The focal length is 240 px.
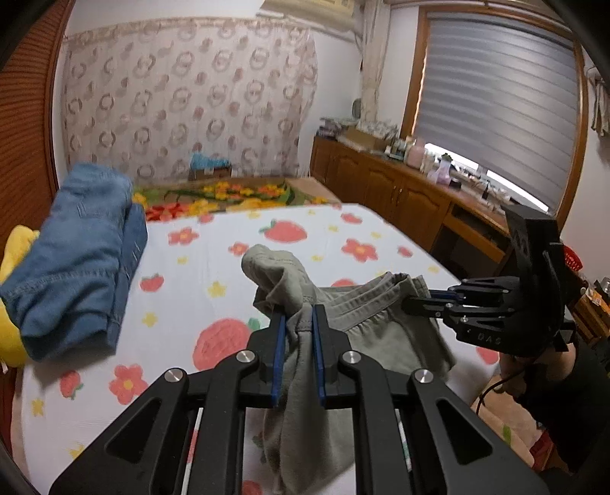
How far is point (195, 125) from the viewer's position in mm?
1528

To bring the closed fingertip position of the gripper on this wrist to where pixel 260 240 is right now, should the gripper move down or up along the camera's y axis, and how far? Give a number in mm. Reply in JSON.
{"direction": "up", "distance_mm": 58}

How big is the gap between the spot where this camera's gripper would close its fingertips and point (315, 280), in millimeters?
177

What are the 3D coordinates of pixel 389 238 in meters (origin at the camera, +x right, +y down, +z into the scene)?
(0.178, -0.033, 0.439)

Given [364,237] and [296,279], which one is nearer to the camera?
[296,279]

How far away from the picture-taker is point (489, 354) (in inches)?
8.75

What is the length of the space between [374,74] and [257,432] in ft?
7.78

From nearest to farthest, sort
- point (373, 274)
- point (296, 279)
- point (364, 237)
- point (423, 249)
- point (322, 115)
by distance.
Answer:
1. point (296, 279)
2. point (373, 274)
3. point (364, 237)
4. point (423, 249)
5. point (322, 115)

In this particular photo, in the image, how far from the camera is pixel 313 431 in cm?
8.8

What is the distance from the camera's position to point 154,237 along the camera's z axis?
0.33 meters

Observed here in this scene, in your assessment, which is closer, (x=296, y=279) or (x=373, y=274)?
(x=296, y=279)

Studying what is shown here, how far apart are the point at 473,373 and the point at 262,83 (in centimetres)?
212.7

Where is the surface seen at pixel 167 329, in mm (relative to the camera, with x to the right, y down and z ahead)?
(-133, 76, 205)

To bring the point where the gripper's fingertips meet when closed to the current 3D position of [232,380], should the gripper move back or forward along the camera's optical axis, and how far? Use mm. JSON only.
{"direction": "back", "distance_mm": 66}

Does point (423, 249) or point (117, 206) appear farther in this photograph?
point (423, 249)

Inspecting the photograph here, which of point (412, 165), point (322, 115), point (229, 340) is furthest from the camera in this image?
point (322, 115)

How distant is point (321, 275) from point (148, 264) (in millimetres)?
241

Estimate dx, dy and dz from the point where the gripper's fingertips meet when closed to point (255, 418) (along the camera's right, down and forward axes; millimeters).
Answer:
(-34, 96, 23)

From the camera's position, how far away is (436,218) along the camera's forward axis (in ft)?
4.02

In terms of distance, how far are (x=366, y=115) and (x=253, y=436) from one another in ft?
7.42

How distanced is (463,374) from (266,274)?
260mm

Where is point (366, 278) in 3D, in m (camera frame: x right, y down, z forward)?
(0.098, 0.033, 0.327)

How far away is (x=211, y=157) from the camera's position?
1.74 meters

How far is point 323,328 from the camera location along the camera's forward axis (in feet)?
0.32

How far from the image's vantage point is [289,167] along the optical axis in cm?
209.1

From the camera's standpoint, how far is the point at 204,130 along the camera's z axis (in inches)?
62.63
